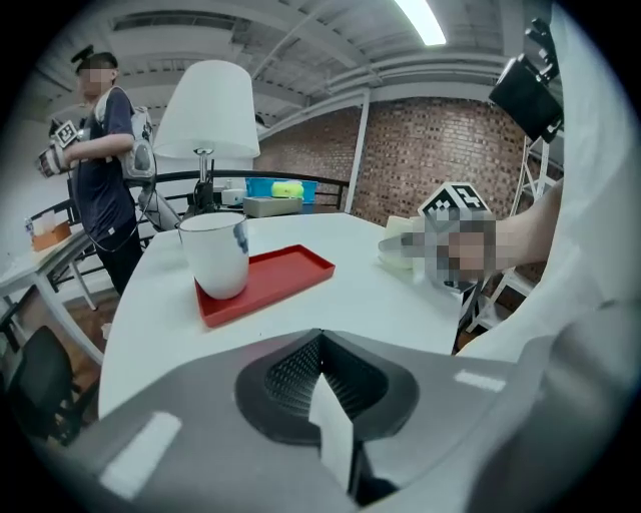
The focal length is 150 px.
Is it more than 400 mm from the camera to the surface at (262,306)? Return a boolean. false
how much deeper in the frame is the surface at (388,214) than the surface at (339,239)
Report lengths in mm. 1679
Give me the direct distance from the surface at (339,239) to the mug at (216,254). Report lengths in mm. 330
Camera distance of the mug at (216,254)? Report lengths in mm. 132
